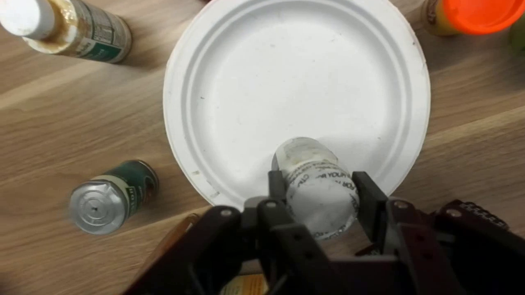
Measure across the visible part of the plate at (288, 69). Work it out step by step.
Physical size ≈ 21.9 cm
Edges: (163, 104), (429, 104)
Size in pixels = 429 - 163 = 266 px
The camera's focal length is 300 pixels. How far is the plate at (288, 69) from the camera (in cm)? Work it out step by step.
Distance = focal length · physical size / size in pixels = 300 · 21.9 / 266 = 24.7 cm
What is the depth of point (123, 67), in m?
0.27
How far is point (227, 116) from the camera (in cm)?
27.0
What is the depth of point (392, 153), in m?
0.26
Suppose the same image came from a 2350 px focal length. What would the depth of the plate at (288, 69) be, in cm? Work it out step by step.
Distance = focal length · physical size / size in pixels = 2350 · 21.9 / 266 = 193.5 cm
